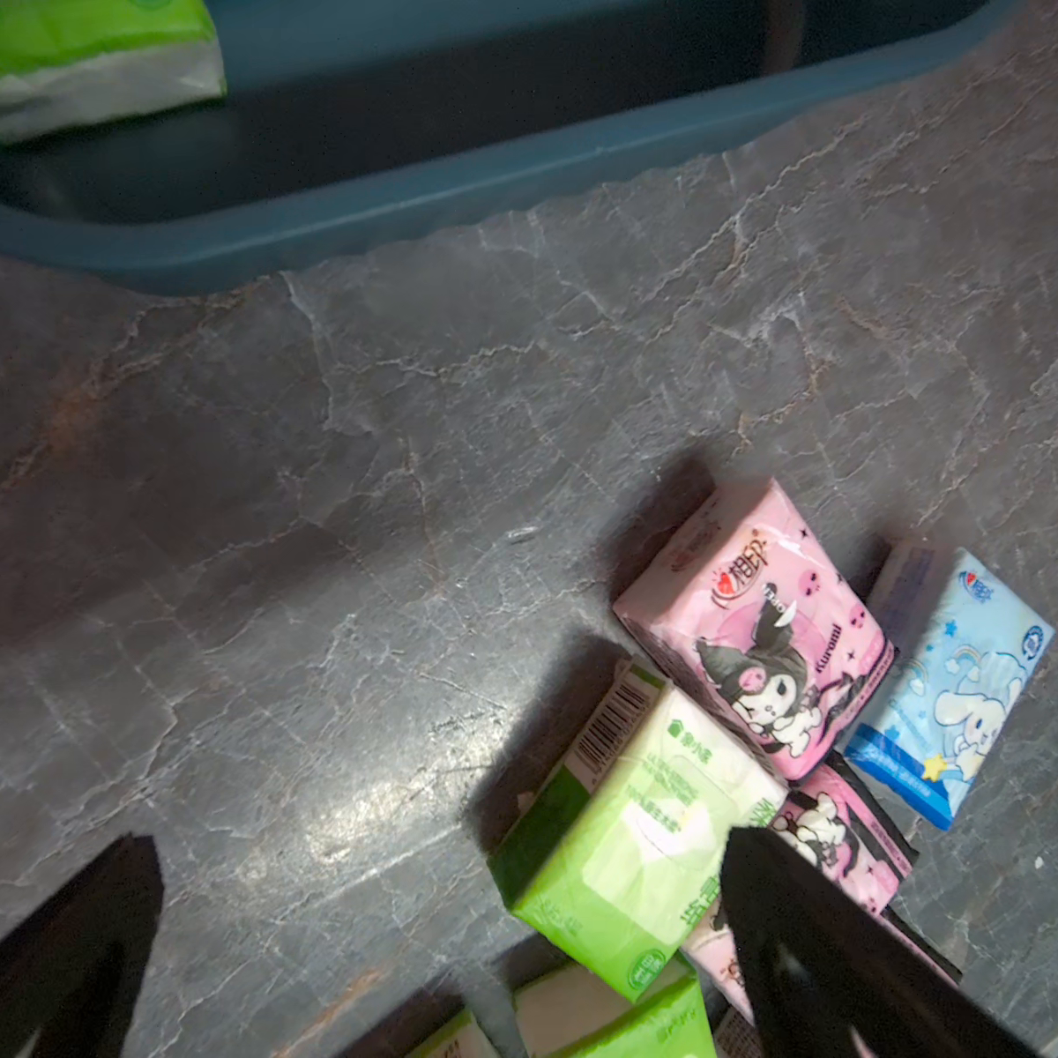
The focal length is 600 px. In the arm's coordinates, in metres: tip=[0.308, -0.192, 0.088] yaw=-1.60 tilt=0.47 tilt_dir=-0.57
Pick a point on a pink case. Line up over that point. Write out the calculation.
Pink case: at (746, 614)
Where the gripper would land: (375, 694)
Error right in the image ~ 0.099 m
Error up in the image ~ 0.022 m
Image right, in the arm's axes = (cos(yaw), sin(yaw)) = (cos(-1.60), sin(-1.60)) = (-0.029, -1.000)
Image up, in the arm's axes = (-sin(yaw), cos(yaw)) = (1.000, -0.029)
Move = error right * image right + error up * image up = 0.099 * (-0.029, -1.000) + 0.022 * (1.000, -0.029) = (0.019, -0.100) m
Target = tip + move = (0.308, -0.192) + (0.019, -0.100) = (0.327, -0.292) m
Length of the move = sqrt(0.019**2 + (-0.100)**2) = 0.102 m
Lined up to begin with (within 0.02 m)? 0.102 >= 0.02, so no
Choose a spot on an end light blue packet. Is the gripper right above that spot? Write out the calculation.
End light blue packet: at (970, 637)
Where the gripper would land: (375, 694)
Error right in the image ~ 0.185 m
Error up in the image ~ 0.009 m
Image right, in the arm's axes = (cos(yaw), sin(yaw)) = (cos(-1.60), sin(-1.60)) = (-0.029, -1.000)
Image up, in the arm's axes = (-sin(yaw), cos(yaw)) = (1.000, -0.029)
Move = error right * image right + error up * image up = 0.185 * (-0.029, -1.000) + 0.009 * (1.000, -0.029) = (0.004, -0.185) m
Target = tip + move = (0.308, -0.192) + (0.004, -0.185) = (0.312, -0.377) m
Length of the move = sqrt(0.004**2 + (-0.185)**2) = 0.185 m
Lined up (within 0.02 m)? 0.185 >= 0.02, so no
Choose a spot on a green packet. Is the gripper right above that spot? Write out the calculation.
Green packet: at (605, 865)
Where the gripper would land: (375, 694)
Error right in the image ~ 0.057 m
Error up in the image ~ -0.040 m
Image right, in the arm's axes = (cos(yaw), sin(yaw)) = (cos(-1.60), sin(-1.60)) = (-0.029, -1.000)
Image up, in the arm's axes = (-sin(yaw), cos(yaw)) = (1.000, -0.029)
Move = error right * image right + error up * image up = 0.057 * (-0.029, -1.000) + (-0.040) * (1.000, -0.029) = (-0.042, -0.056) m
Target = tip + move = (0.308, -0.192) + (-0.042, -0.056) = (0.266, -0.248) m
Length of the move = sqrt((-0.042)**2 + (-0.056)**2) = 0.070 m
Lined up (within 0.02 m)? 0.070 >= 0.02, so no
